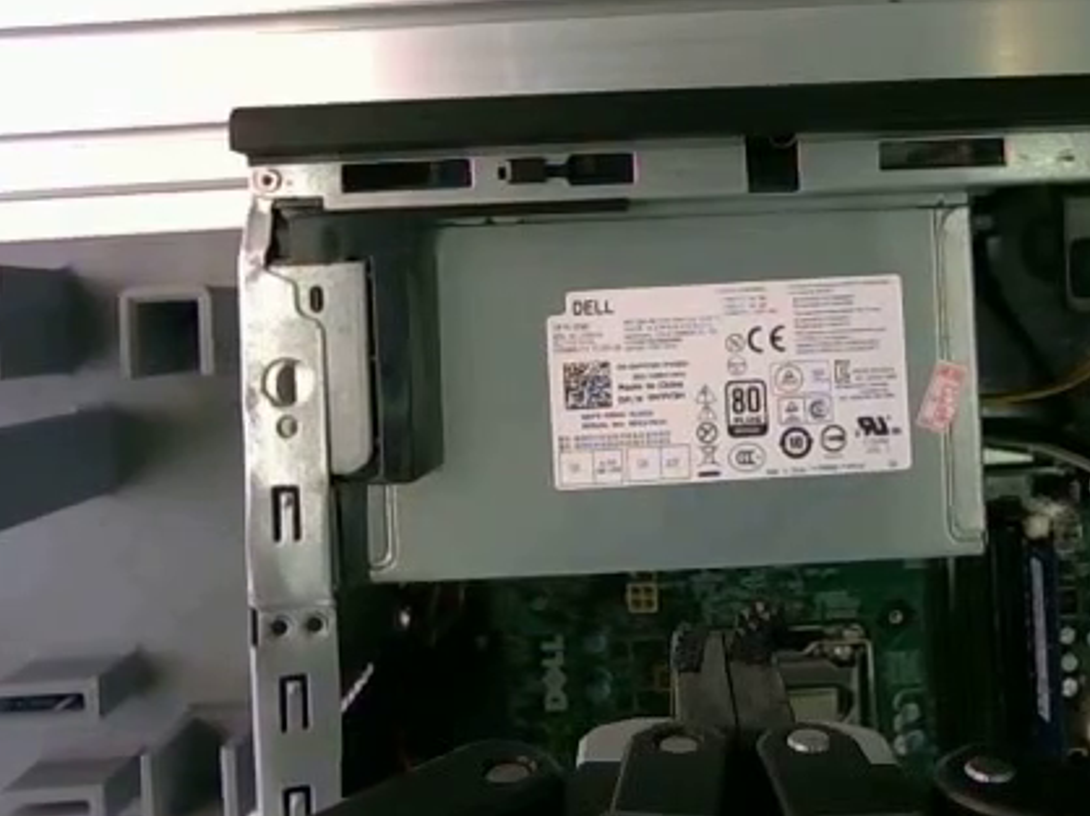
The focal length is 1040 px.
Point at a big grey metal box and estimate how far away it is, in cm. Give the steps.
Pixel: (496, 514)
Edge pixels: (440, 401), (969, 378)
Apparent size = sqrt((969 - 440)**2 + (401 - 378)**2) = 529 px
Actual size ~ 11.4 cm
Depth = focal length * actual size / apparent size = 1040 * 11.4 / 529 = 22.4 cm
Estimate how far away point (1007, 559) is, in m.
0.35
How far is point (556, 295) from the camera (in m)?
0.22
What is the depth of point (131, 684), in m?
0.36
